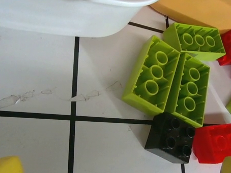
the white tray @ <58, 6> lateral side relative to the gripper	Left
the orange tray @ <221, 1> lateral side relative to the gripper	Right
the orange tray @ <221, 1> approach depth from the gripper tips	131 millimetres
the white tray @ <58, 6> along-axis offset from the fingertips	60 millimetres
